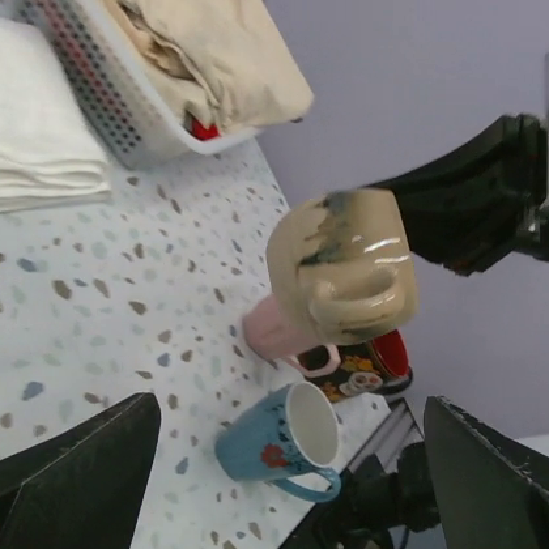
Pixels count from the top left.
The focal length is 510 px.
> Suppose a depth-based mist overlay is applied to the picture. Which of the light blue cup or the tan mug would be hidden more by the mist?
the light blue cup
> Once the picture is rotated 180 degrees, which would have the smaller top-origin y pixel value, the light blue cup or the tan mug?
the light blue cup
